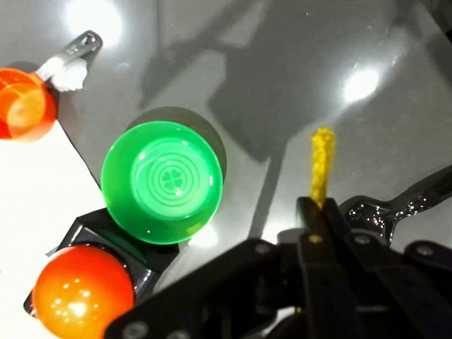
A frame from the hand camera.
The small green bowl has a width of 117 millimetres.
In camera coordinates, the small green bowl has a depth of 395 millimetres.
